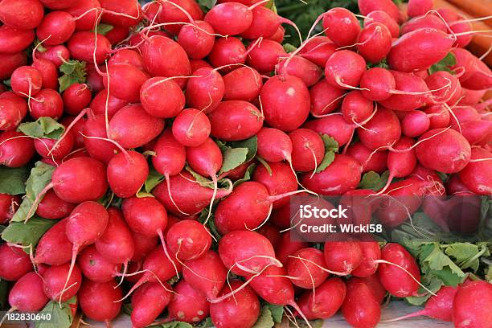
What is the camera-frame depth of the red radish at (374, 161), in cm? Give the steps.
Edge pixels: (346, 152), (386, 167)
Actual size across the line of sight ≈ 3.1 cm
Apparent size = √((386 − 346)² + (167 − 152)²) = 43 px
Focal length ≈ 790 px
Distance from the camera = focal length × actual size ÷ apparent size = 790 × 3.1 ÷ 43 = 57.0 cm
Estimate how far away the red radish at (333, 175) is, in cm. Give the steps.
Edge pixels: (309, 190), (356, 160)
Actual size across the line of sight ≈ 3.9 cm
Apparent size = √((356 − 309)² + (190 − 160)²) = 56 px
Distance from the camera = focal length × actual size ÷ apparent size = 790 × 3.9 ÷ 56 = 55.0 cm
